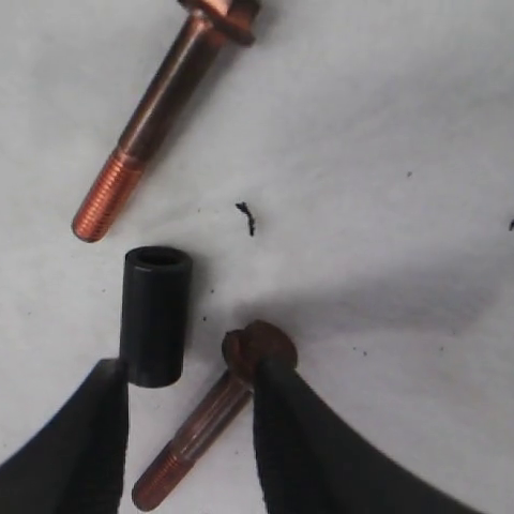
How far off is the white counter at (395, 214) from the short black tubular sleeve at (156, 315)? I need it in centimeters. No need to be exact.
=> About 6 cm
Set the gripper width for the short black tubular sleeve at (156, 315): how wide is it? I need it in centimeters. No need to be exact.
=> About 2 cm
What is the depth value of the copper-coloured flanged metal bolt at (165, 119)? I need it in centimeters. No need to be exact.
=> About 13 cm
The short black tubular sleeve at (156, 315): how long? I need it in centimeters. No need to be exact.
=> About 4 cm
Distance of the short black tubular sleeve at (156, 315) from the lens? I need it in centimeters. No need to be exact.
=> About 14 cm
